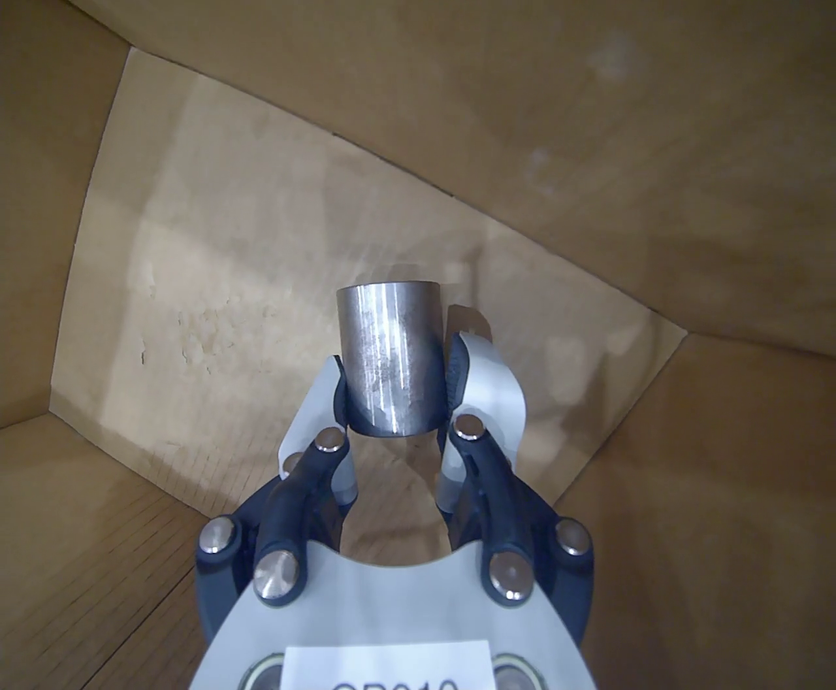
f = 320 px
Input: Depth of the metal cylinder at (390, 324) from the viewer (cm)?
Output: Relative to the camera, the metal cylinder at (390, 324) sits at a depth of 10.5 cm.
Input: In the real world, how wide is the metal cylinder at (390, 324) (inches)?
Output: Measured across, the metal cylinder at (390, 324) comes to 1.4 in.
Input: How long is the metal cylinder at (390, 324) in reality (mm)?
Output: Taking its longest dimension, the metal cylinder at (390, 324) measures about 50 mm.
